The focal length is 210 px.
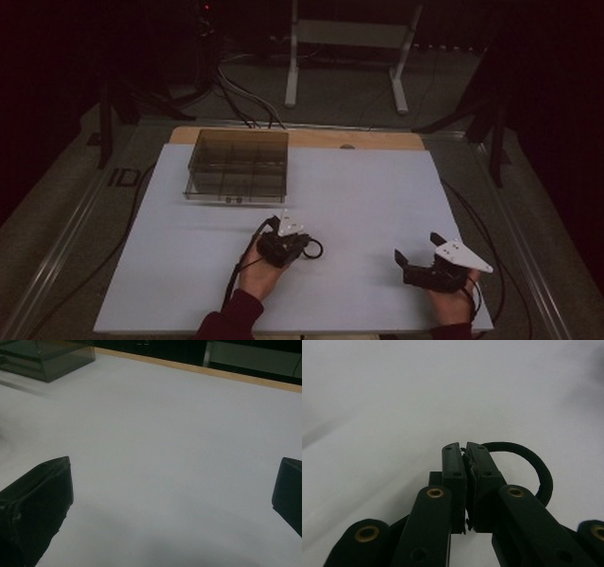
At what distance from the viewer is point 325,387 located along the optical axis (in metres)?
0.19

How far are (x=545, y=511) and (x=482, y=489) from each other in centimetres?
2.3

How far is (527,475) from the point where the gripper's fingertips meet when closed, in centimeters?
7.3

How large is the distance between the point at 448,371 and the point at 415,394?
5.0 centimetres

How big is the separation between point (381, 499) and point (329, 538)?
0.126 feet

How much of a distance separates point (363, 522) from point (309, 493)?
105 mm

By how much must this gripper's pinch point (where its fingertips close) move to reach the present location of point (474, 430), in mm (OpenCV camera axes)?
(14, -28, 68)

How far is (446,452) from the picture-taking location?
100 mm

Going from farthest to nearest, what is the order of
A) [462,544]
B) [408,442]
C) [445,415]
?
[445,415] > [408,442] > [462,544]

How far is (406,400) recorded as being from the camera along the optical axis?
193 millimetres

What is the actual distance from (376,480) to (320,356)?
16.8 cm

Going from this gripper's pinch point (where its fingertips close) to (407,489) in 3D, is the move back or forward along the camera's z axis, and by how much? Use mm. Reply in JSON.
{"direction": "forward", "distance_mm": 32}

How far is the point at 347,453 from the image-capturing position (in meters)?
0.16

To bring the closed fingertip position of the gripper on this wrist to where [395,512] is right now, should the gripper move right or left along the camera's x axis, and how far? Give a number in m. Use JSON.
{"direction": "left", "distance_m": 0.043}

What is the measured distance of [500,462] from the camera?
0.547ft

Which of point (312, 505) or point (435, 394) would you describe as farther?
point (435, 394)

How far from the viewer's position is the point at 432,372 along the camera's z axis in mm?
218

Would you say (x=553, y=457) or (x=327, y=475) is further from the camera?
(x=553, y=457)

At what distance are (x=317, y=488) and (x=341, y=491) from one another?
0.055ft

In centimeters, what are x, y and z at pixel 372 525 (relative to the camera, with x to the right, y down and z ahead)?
(-2.4, 2.1, 6.0)

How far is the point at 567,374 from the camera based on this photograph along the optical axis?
0.789ft

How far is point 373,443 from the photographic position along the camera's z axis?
0.16 metres

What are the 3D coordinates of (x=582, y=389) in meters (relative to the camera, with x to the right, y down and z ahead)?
(0.141, -0.069, 0.228)

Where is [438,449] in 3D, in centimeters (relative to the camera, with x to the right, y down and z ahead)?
(-1.2, -0.3, 16.8)

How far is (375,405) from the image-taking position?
0.19 meters

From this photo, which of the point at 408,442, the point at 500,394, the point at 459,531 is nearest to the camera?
the point at 459,531
